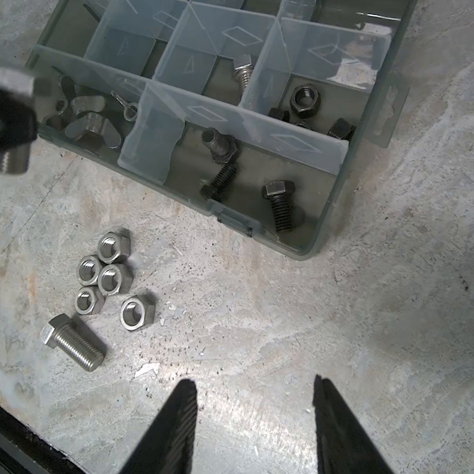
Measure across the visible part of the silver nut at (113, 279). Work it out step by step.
Physical size ≈ 3.0 cm
Edges: (97, 282), (132, 276)
Size in the image = √((132 - 97)² + (282 - 276)²) = 36 px
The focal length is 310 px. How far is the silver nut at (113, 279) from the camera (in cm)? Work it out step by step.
Distance from the camera = focal length × physical size / size in the image = 310 × 3.0 / 36 = 25.8 cm
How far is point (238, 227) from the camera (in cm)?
19.4
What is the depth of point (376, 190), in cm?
21.8
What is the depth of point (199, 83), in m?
0.27
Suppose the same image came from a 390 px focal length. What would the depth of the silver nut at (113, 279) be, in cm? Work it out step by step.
Distance from the camera = focal length × physical size / size in the image = 390 × 3.0 / 36 = 32.5 cm
